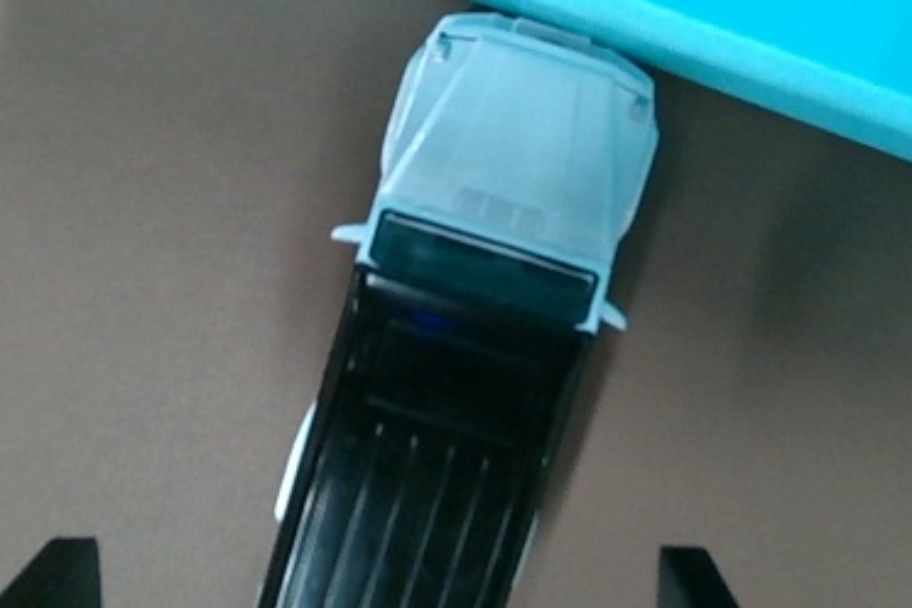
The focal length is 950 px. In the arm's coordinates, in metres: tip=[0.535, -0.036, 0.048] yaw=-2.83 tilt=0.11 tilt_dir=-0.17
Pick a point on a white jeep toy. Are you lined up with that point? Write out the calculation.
White jeep toy: pixel (469, 413)
Where the gripper would land: (392, 550)
Offset right in the image ≈ 0.013 m
Offset up in the image ≈ 0.025 m
Image right, in the arm's axes = (cos(yaw), sin(yaw)) = (cos(-2.83), sin(-2.83)) = (-0.952, -0.307)
Image up, in the arm's axes = (-sin(yaw), cos(yaw)) = (0.307, -0.952)
Move = offset right * image right + offset up * image up = 0.013 * (-0.952, -0.307) + 0.025 * (0.307, -0.952) = (-0.005, -0.028) m
Goal = tip + move = (0.535, -0.036) + (-0.005, -0.028) = (0.530, -0.064) m
Distance to move = sqrt((-0.005)^2 + (-0.028)^2) = 0.028 m
Lined up (within 0.02 m)? 0.028 >= 0.02, so no
